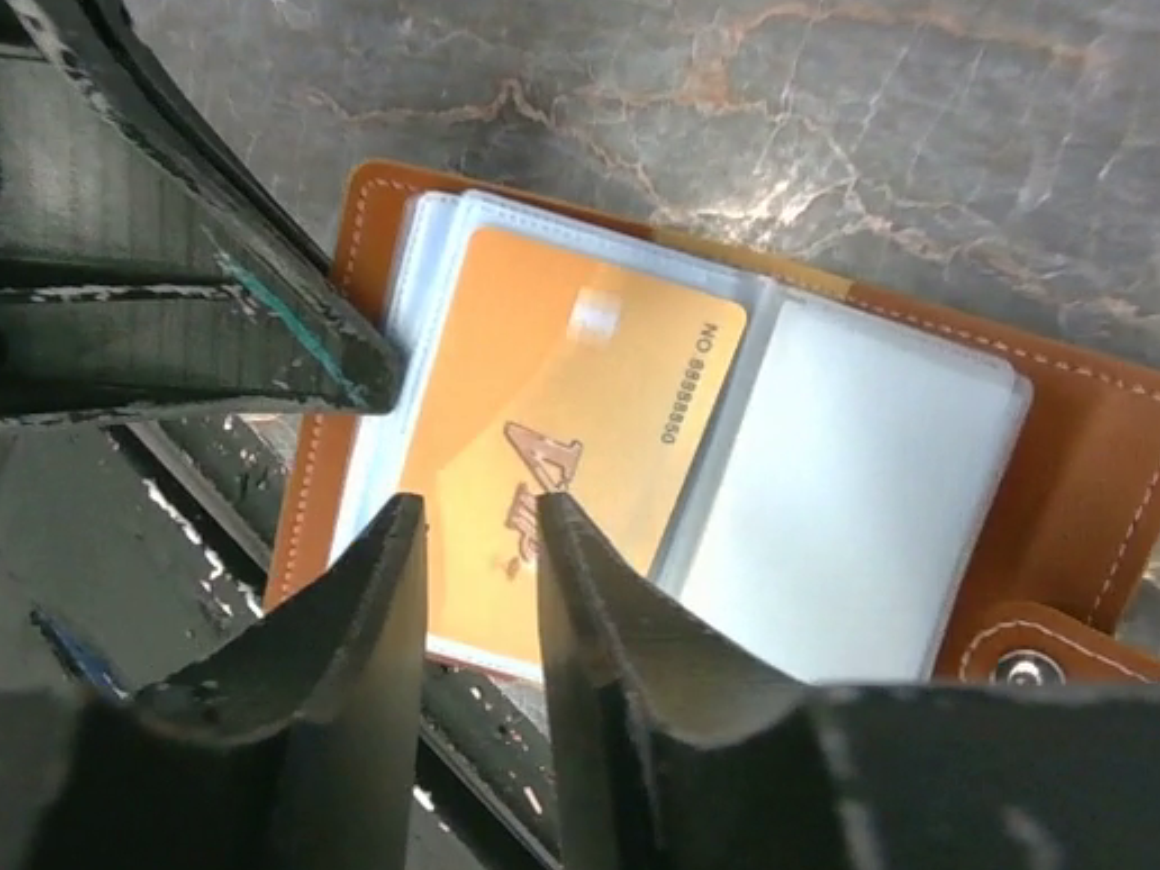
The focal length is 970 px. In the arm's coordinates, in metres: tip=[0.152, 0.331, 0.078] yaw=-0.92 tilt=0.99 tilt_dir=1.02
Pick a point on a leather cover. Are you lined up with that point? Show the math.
Leather cover: pixel (1113, 432)
Spot straight below the gripper: (595, 492)
Offset right in the image ~ 0.086 m
Offset up in the image ~ 0.012 m
Image right, in the arm's axes = (cos(yaw), sin(yaw)) = (cos(-0.92), sin(-0.92)) = (0.606, -0.796)
Image up, in the arm's axes = (-sin(yaw), cos(yaw)) = (0.796, 0.606)
Move = offset right * image right + offset up * image up = 0.086 * (0.606, -0.796) + 0.012 * (0.796, 0.606) = (0.062, -0.061) m
New position = tip + move = (0.152, 0.331) + (0.062, -0.061) = (0.214, 0.270) m
Distance to move = sqrt(0.062**2 + (-0.061)**2) = 0.087 m
Lined up (within 0.02 m)? 0.087 >= 0.02, so no
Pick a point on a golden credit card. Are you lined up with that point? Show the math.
Golden credit card: pixel (583, 354)
Spot straight below the gripper: (595, 492)
Offset right in the image ~ 0.000 m
Offset up in the image ~ 0.026 m
Image right, in the arm's axes = (cos(yaw), sin(yaw)) = (cos(-0.92), sin(-0.92)) = (0.606, -0.796)
Image up, in the arm's axes = (-sin(yaw), cos(yaw)) = (0.796, 0.606)
Move = offset right * image right + offset up * image up = 0.000 * (0.606, -0.796) + 0.026 * (0.796, 0.606) = (0.021, 0.016) m
New position = tip + move = (0.152, 0.331) + (0.021, 0.016) = (0.173, 0.347) m
Distance to move = sqrt(0.021**2 + 0.016**2) = 0.026 m
Lined up (within 0.02 m)? 0.026 >= 0.02, so no
